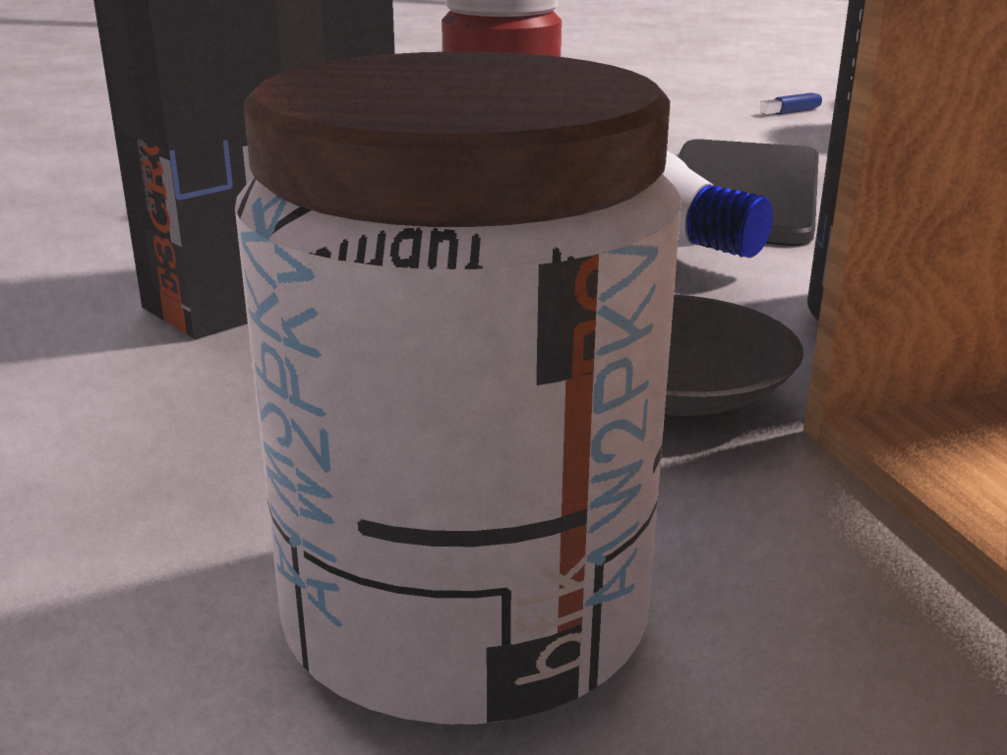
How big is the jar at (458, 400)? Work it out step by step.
Physical size ~ 13.5 cm
Edges: (458, 51), (458, 724)
Size in the image = 724 - 51 = 673 px
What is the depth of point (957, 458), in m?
0.297
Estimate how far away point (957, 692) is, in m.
0.226
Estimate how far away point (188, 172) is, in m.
0.362
